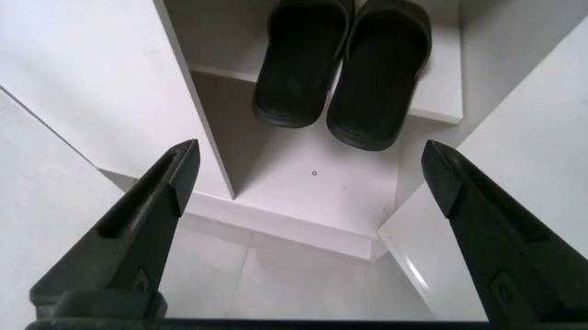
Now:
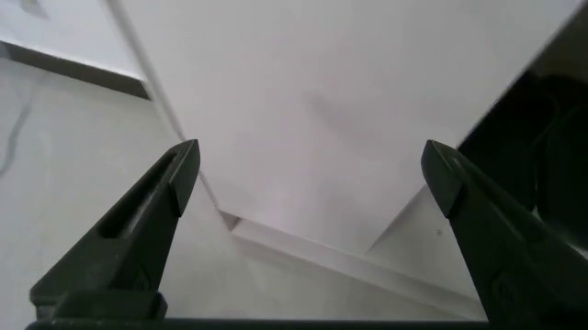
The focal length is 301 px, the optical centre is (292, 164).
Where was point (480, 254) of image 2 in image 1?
on the gripper
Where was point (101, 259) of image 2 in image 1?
on the gripper
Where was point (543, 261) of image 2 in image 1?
on the gripper
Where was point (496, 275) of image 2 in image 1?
on the gripper
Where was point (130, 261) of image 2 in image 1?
on the gripper
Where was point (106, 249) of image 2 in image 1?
on the gripper
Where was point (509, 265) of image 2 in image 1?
on the gripper
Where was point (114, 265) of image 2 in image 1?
on the gripper
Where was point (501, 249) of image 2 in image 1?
on the gripper
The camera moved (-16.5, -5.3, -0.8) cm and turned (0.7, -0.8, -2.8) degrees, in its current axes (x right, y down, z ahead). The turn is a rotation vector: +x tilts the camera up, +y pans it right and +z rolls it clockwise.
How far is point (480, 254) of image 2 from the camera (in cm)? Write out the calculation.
Match in image 1: it moves with the camera, so can't triangulate
Depth by eye ≈ 8.8 cm
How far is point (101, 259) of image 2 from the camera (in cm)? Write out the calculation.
Match in image 1: it moves with the camera, so can't triangulate
Depth by eye ≈ 6.7 cm
